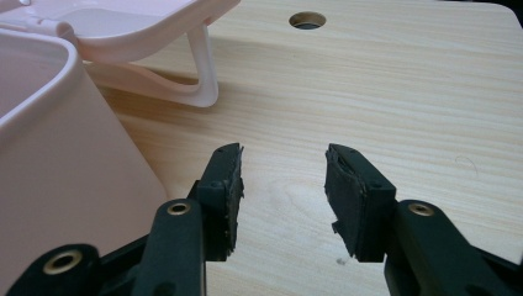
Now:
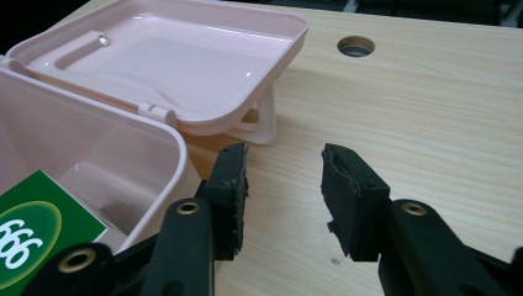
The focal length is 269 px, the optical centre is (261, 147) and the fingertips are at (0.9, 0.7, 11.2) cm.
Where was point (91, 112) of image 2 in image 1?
out of view
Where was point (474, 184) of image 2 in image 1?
[423, 134]
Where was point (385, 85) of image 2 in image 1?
[335, 52]
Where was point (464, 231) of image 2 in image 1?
[415, 177]
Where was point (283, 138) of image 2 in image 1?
[230, 104]
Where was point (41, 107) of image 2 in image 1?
out of view
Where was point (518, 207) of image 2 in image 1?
[465, 151]
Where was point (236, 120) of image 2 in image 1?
[153, 46]
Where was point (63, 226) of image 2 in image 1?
out of view
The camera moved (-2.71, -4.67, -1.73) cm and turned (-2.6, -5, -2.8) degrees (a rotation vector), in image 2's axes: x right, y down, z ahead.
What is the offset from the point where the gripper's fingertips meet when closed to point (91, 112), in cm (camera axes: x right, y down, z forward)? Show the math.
In image 1: out of view, so can't triangulate
Depth by eye ≈ 17.0 cm
Right of the camera = (x − centre x) × depth / focal length = (91 − 261) × 17.0 / 269 = -10.7 cm
Down from the camera = (y − centre y) × depth / focal length = (112 − 147) × 17.0 / 269 = -2.2 cm
Offset = (right, down, depth) − fingertips = (-10.7, -2.2, 17.0) − (0.9, 0.7, 11.2) = (-11.6, -2.9, 5.8) cm
Between the fingers? no
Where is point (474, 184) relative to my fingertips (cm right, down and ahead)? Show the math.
In image 1: (423, 134)
Lens distortion: small
With the camera's turn undone = (423, 134) rotated by (2.6, 5, 2.8) degrees = (458, 130)
Disparity in y = 130 − 184 = -54 px
Pixels from centre = 130 − 147 = -17 px
Depth = (focal length × move down − pixels from centre × move ahead) / disparity = (269 × (-4.67) − (-17) × (-1.73)) / (-54) = (-1256.23 − 29.41) / (-54) = -1285.64 / (-54) = 23.8 cm
Right of the camera ≈ 19.1 cm
Down from the camera ≈ 3.3 cm
Offset = (right, down, depth) − fingertips = (19.1, 3.3, 23.8) − (0.9, 0.7, 11.2) = (18.2, 2.6, 12.6) cm
Between the fingers? no
